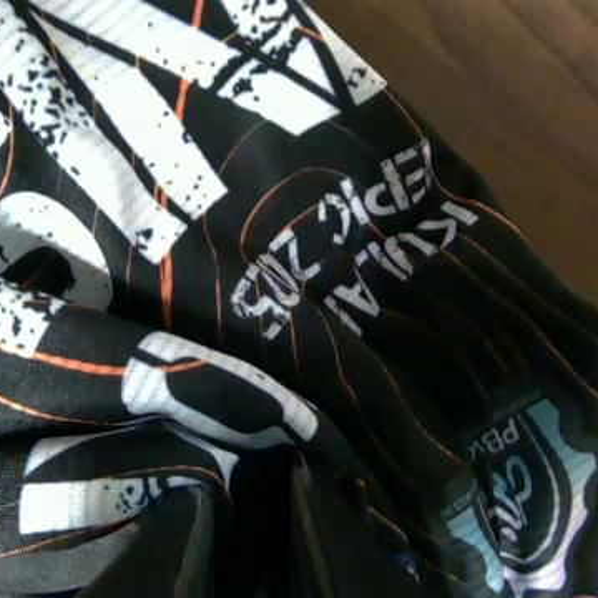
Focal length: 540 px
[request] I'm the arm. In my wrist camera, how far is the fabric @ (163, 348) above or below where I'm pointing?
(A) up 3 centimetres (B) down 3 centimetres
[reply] A
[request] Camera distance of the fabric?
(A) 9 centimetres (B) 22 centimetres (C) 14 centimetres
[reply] A
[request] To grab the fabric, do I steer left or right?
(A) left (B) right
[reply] A
